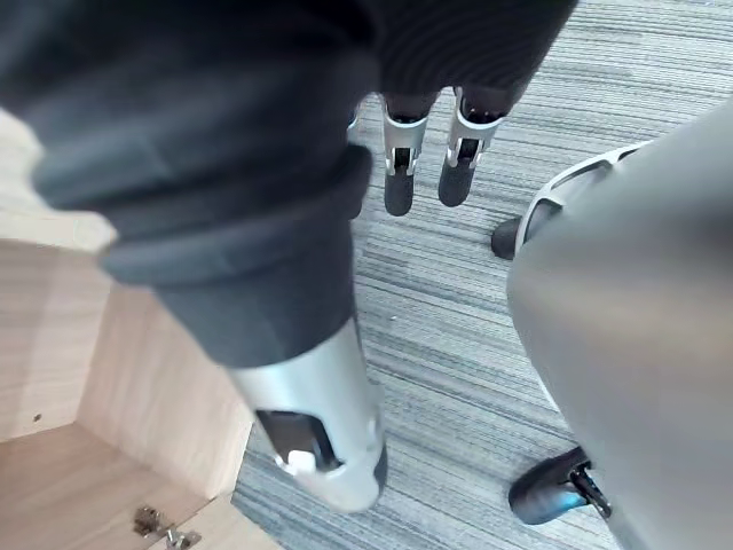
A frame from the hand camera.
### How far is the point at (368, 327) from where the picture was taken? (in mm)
Depth: 631 millimetres.

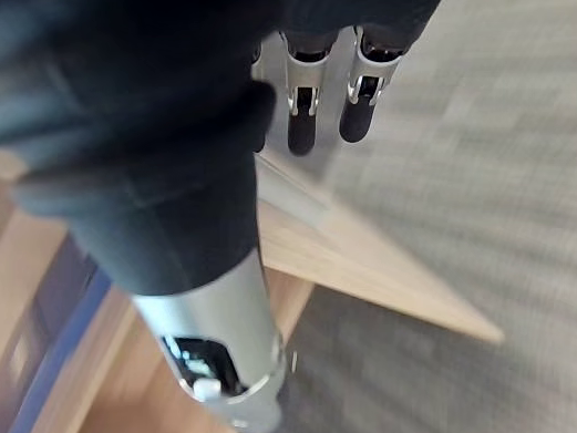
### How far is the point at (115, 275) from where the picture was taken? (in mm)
Depth: 63 millimetres.

